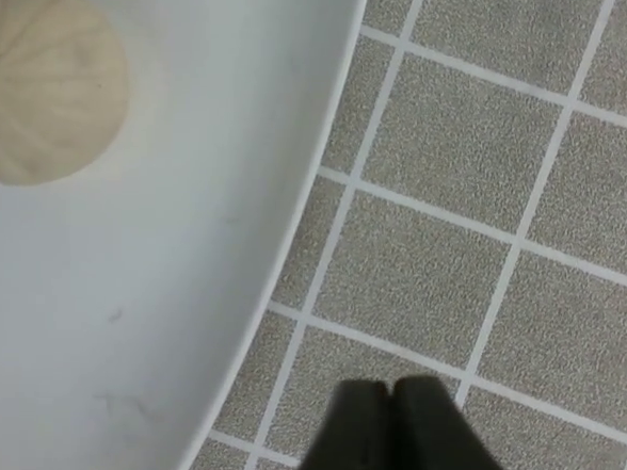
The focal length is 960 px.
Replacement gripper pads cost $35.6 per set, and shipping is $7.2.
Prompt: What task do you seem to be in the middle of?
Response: Possibly handling a bun-like food item

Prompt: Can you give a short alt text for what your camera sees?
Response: A pale, round, pleated item sits in a smooth white dish on a grey surface with a white grid.

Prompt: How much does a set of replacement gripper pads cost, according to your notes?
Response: $35.6 per set

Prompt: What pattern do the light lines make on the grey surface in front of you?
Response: A grid of squares

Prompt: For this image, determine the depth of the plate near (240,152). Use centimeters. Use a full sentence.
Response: In this image, the depth of the plate near (240,152) is roughly 27.0 centimetres.

